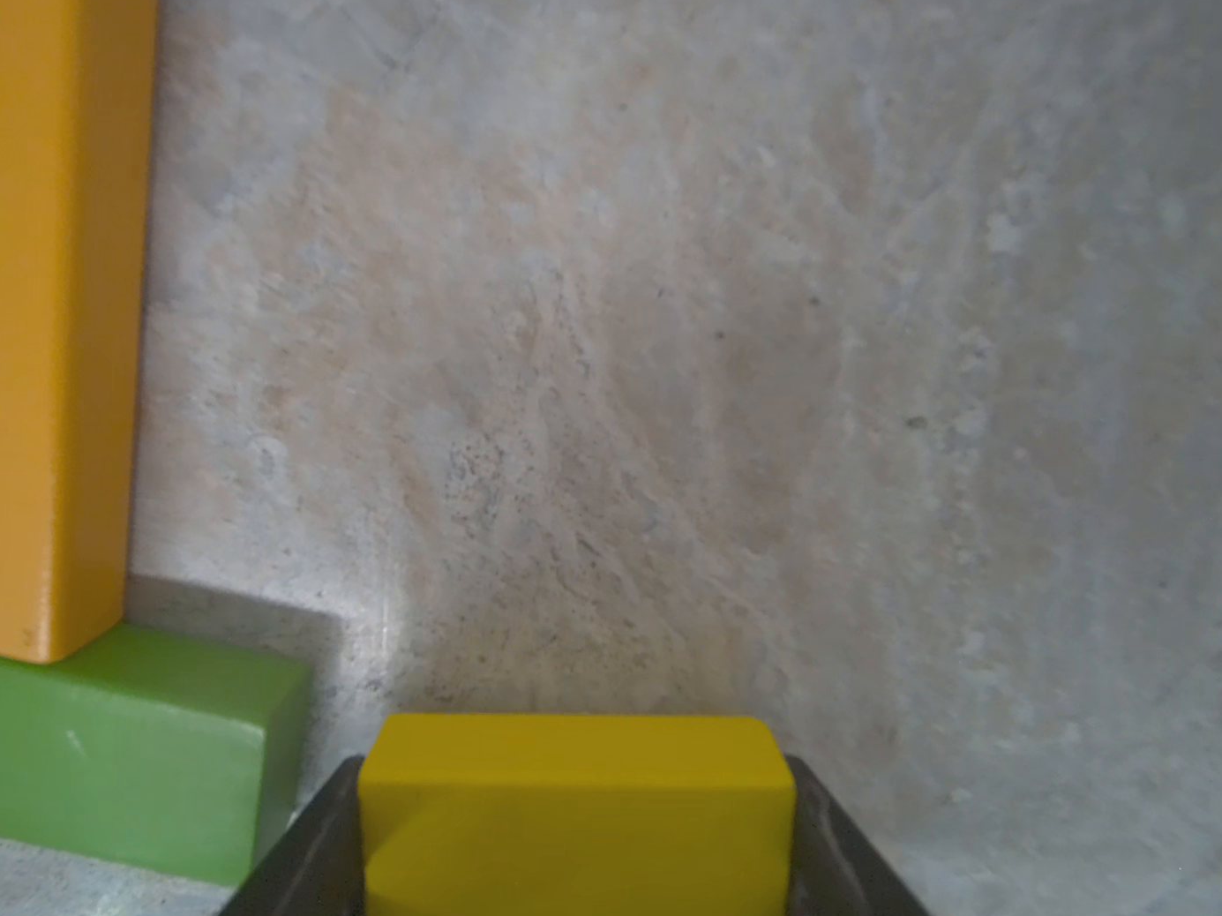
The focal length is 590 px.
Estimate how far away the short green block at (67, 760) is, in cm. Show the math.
True size ≈ 3.0 cm
Edges: (51, 848), (89, 644)
Apparent size = √((89 - 51)² + (848 - 644)²) = 208 px
Depth = focal length · true size / apparent size = 590 · 3.0 / 208 = 8.5 cm
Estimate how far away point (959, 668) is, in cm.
9.8
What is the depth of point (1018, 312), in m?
0.088
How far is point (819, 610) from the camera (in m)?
0.097
